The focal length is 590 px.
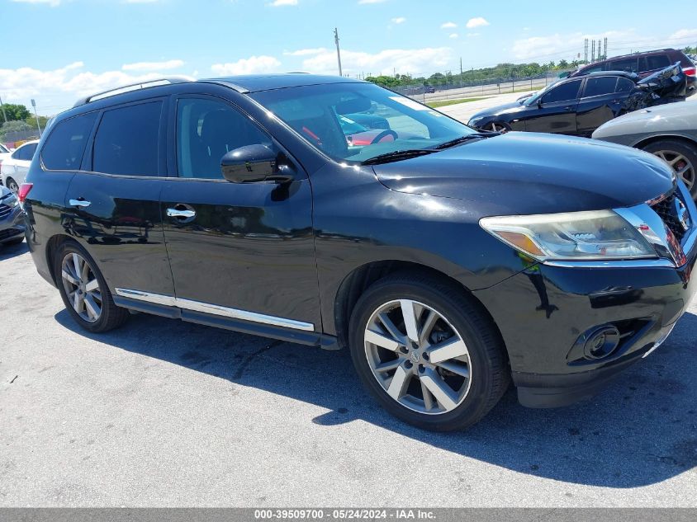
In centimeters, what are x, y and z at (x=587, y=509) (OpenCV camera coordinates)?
(95, 99, 236)

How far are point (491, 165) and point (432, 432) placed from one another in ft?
4.50

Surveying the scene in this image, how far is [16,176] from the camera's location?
14256 millimetres

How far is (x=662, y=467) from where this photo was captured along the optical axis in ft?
8.38

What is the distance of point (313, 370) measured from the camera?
12.6ft

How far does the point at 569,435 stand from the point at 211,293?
2.18m

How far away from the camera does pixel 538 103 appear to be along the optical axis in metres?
12.1

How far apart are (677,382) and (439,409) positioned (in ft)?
4.47

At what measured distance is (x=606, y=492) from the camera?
8.03 feet

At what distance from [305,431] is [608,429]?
1522 mm

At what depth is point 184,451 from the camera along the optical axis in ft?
10.1

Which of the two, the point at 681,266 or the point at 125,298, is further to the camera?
the point at 125,298

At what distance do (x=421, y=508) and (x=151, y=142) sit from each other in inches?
114

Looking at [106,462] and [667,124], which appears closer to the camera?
[106,462]

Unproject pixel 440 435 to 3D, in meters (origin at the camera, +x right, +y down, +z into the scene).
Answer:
(0.46, 0.88, 2.99)

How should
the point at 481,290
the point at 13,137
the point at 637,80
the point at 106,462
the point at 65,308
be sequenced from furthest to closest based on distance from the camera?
the point at 13,137, the point at 637,80, the point at 65,308, the point at 106,462, the point at 481,290

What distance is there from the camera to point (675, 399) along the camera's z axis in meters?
3.06

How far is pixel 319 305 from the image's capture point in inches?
126

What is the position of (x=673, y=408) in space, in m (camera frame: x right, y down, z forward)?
(1.64, 0.74, 2.98)

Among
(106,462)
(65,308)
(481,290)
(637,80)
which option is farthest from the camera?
(637,80)

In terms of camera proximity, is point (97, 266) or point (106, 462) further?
point (97, 266)

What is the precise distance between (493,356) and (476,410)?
0.31 m

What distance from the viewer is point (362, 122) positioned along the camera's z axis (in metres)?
3.77
